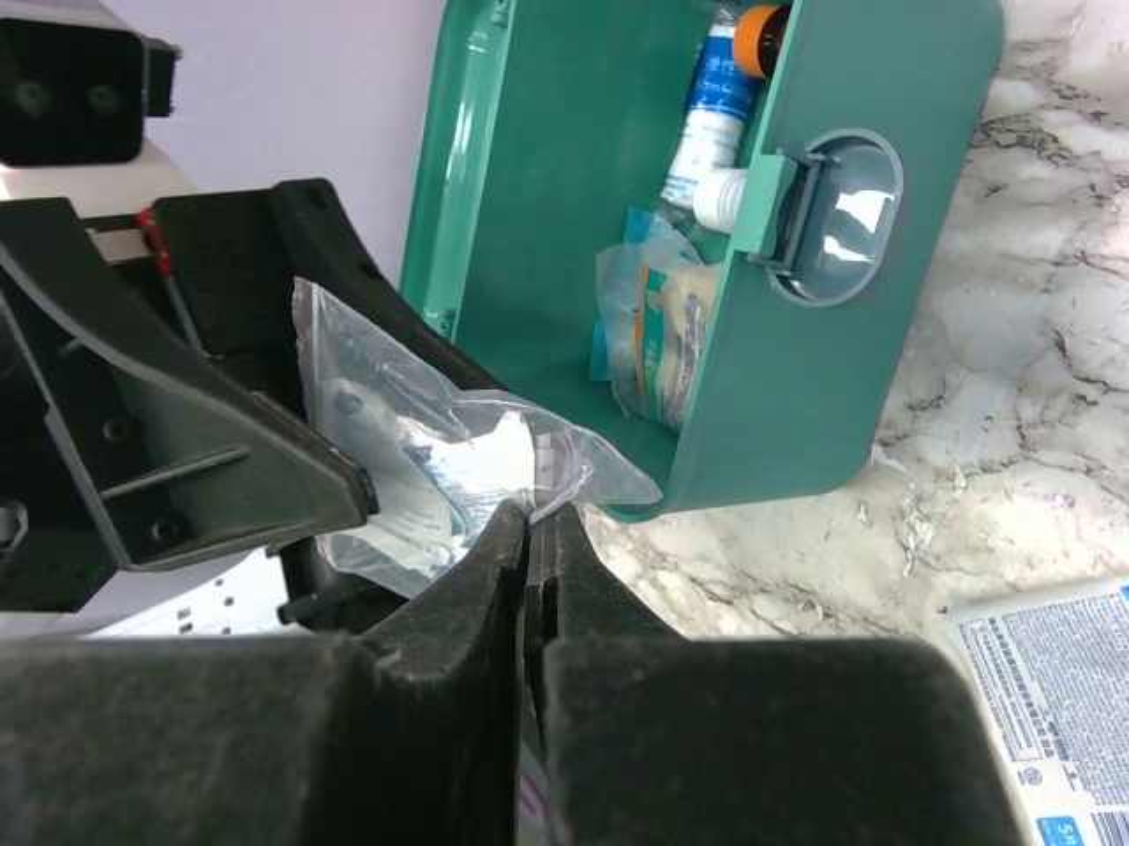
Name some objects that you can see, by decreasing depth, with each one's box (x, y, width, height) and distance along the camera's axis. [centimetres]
1. blue and white tube: [662, 11, 98, 199], 32.6 cm
2. green plastic box: [400, 0, 602, 520], 32.0 cm
3. white bottle: [693, 169, 55, 65], 31.4 cm
4. brown bottle: [734, 5, 56, 74], 29.6 cm

